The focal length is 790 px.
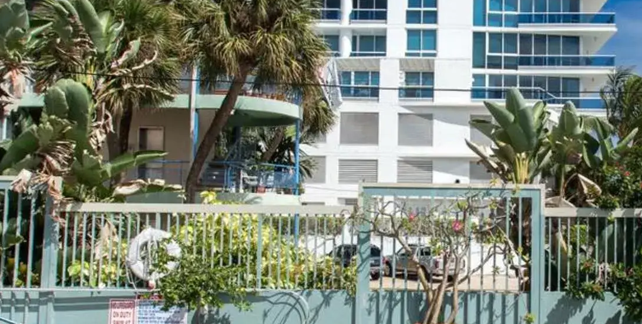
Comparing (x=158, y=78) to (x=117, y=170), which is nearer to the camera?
(x=117, y=170)

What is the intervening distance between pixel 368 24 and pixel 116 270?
37340 mm

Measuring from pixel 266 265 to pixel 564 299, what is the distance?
395 cm

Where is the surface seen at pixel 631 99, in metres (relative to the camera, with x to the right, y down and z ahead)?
(11.42, -2.36, 27.83)

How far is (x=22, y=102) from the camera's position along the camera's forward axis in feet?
67.1

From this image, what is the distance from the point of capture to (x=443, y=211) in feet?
32.9

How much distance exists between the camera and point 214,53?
20611 millimetres

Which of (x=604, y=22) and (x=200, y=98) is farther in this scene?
(x=604, y=22)

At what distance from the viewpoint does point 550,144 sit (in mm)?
11637

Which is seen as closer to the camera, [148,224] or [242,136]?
[148,224]

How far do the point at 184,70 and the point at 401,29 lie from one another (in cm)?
2684

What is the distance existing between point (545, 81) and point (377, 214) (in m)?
37.4

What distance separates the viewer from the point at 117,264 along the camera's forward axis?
11299mm

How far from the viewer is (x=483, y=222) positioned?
10.0 meters

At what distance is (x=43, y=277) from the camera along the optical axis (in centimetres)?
1132

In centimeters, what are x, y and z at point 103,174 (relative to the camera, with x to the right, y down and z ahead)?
(-292, 19, 1205)

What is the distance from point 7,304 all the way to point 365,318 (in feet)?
15.2

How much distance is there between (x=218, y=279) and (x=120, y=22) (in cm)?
736

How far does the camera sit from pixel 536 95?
44.1 meters

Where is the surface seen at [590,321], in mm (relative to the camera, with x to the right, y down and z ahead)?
(3451, 2061, 9716)

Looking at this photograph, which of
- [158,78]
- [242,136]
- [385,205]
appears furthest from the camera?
[242,136]

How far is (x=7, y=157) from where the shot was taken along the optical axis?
41.3ft

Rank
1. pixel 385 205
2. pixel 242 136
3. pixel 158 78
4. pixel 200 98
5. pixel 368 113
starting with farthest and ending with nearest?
1. pixel 368 113
2. pixel 242 136
3. pixel 200 98
4. pixel 158 78
5. pixel 385 205
